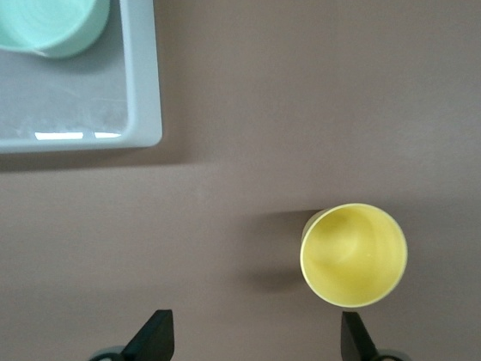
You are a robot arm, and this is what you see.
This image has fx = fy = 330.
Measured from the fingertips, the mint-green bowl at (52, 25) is 31.6 cm away.
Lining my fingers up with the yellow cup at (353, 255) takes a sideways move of 8.2 cm to the right.
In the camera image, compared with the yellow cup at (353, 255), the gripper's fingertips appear lower.
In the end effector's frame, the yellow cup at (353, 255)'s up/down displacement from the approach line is 0.5 cm up.
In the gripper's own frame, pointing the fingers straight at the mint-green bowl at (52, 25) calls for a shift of 18.6 cm to the left and 21.1 cm up.
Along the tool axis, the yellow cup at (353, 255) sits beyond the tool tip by 15.1 cm.
